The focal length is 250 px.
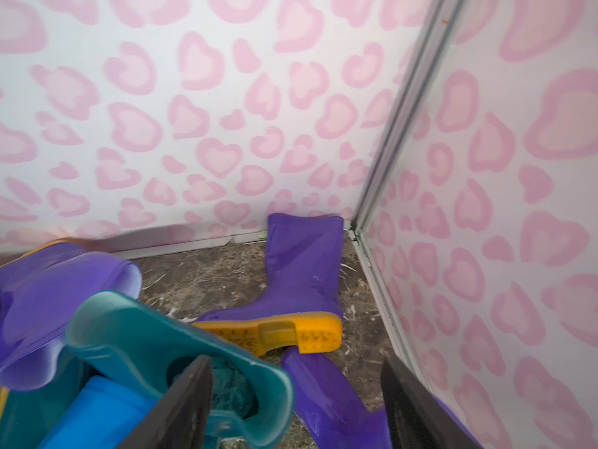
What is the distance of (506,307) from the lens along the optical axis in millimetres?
311

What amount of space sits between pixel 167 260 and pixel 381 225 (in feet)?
1.507

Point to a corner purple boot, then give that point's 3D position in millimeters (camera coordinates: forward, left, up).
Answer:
(304, 268), at (456, -9, -74)

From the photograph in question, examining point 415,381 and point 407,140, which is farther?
point 407,140

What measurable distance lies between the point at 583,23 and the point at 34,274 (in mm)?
690

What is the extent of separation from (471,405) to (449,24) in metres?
0.494

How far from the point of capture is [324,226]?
0.551m

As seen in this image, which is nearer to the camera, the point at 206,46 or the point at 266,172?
the point at 206,46

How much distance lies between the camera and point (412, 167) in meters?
0.440

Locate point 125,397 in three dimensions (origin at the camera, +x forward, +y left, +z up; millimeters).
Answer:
(306, 216, -199)

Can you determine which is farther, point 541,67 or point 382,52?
point 382,52

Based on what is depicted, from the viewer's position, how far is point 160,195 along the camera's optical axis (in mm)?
447

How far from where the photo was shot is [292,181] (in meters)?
0.495

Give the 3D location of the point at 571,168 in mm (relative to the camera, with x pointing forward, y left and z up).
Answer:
(236, -252, 49)

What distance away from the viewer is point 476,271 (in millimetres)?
345

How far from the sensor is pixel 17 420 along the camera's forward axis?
0.964 feet

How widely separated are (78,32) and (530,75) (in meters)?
0.476

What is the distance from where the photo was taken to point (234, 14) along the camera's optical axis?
0.286 meters
